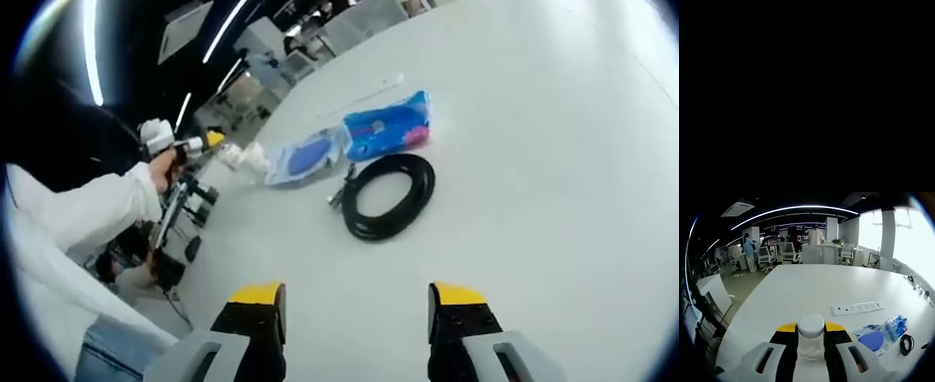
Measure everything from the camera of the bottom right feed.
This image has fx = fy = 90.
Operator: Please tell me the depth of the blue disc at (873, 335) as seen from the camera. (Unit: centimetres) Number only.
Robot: 18.9
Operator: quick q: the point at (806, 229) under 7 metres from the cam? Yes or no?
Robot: Yes.
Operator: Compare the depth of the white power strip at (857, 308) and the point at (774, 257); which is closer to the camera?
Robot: white power strip at (857, 308)
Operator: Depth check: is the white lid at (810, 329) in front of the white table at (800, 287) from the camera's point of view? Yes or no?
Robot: Yes.
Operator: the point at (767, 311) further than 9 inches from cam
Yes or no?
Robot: Yes.
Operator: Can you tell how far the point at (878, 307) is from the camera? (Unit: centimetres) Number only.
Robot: 30.5
